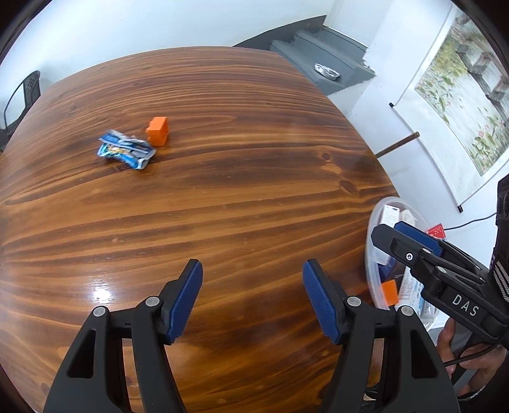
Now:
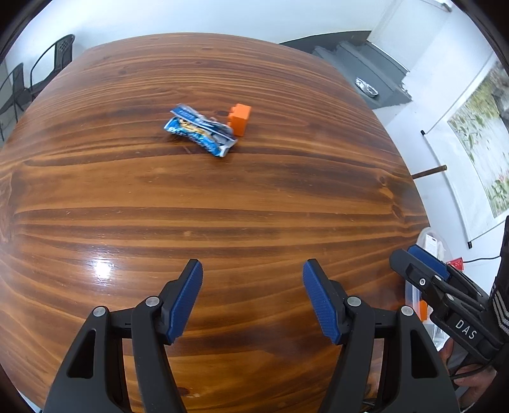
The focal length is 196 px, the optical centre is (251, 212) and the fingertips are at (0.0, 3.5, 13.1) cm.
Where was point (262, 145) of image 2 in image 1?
[182, 149]
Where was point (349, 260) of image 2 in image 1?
[279, 246]
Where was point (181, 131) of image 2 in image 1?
[108, 154]
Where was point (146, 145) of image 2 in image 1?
[87, 172]
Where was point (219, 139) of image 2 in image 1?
[137, 154]
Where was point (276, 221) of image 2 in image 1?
[190, 218]
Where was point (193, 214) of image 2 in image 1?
[119, 223]
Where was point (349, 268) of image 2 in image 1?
[278, 256]
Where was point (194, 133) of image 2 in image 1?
[118, 153]
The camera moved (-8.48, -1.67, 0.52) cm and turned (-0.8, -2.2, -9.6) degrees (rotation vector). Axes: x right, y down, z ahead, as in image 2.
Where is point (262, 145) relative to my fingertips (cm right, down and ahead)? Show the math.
Same point in image 1: (182, 149)
Lens distortion: too large to triangulate
Depth by eye ≈ 24.5 cm
Right of the camera ≈ 1.5 cm
Down from the camera ≈ -8.9 cm
Offset = (right, down, depth) - fingertips = (1.5, -8.9, 24.5) - (0.0, 3.5, 13.1) = (1.5, -12.4, 11.4) cm
Between the fingers? no
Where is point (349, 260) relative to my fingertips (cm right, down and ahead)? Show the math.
Same point in image 1: (279, 246)
Lens distortion: too large to triangulate
Depth by eye ≈ 20.6 cm
Right of the camera ≈ 11.7 cm
Down from the camera ≈ 5.7 cm
Offset = (right, down, depth) - fingertips = (11.7, 5.7, 20.6) - (0.0, 3.5, 13.1) = (11.7, 2.2, 7.5) cm
Between the fingers? no
